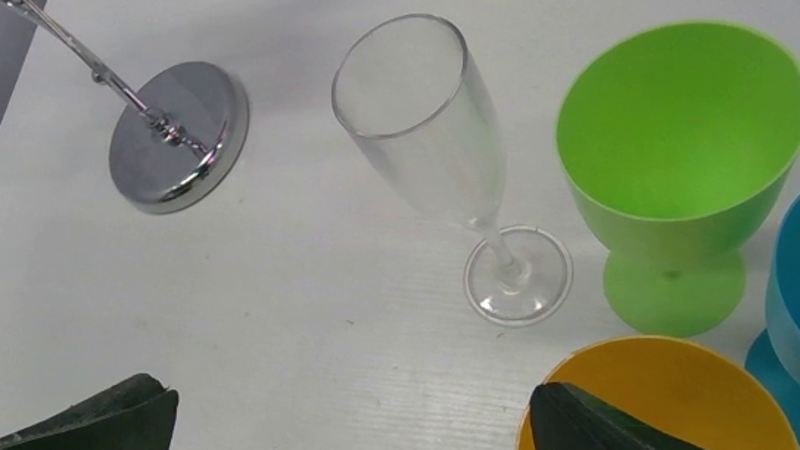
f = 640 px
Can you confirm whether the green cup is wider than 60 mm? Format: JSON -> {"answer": true}
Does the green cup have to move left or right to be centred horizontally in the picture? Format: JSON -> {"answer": "left"}
